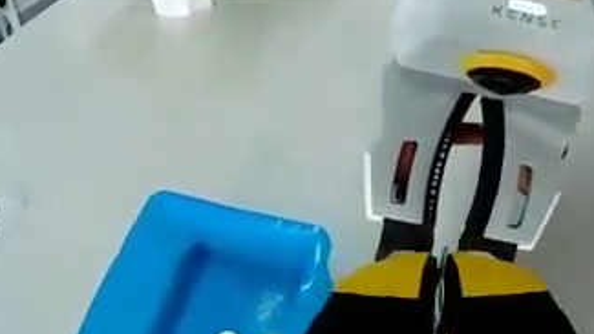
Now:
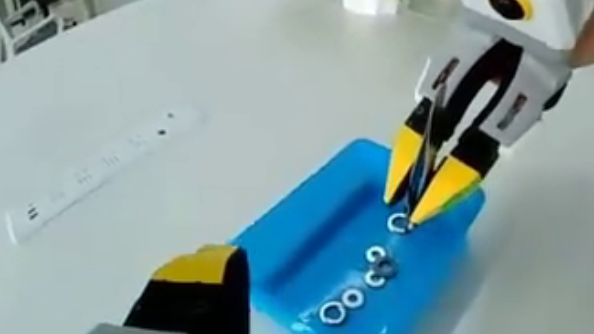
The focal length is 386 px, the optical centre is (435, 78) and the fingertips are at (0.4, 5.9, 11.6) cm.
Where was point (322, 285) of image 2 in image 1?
out of view
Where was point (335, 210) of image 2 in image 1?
[167, 293]
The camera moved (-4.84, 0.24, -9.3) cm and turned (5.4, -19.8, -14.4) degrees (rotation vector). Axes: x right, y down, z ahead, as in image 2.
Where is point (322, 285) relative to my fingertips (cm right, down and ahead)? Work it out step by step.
In image 1: out of view, so can't triangulate
Depth: about 24.5 cm
Right of the camera: about -8.3 cm
Down from the camera: about 15.2 cm
From the fingertips = (right, down, depth) - fingertips = (-8.3, 15.2, 24.5) - (0.4, 5.9, 11.6) = (-8.7, 9.3, 12.9) cm
Between the fingers? no
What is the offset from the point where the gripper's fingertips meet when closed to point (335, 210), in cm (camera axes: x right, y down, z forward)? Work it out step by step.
In image 1: (167, 293)
Lens distortion: too large to triangulate
Depth: about 30.3 cm
Right of the camera: about -8.4 cm
Down from the camera: about 11.1 cm
From the fingertips = (right, down, depth) - fingertips = (-8.4, 11.1, 30.3) - (0.4, 5.9, 11.6) = (-8.8, 5.2, 18.7) cm
Between the fingers? no
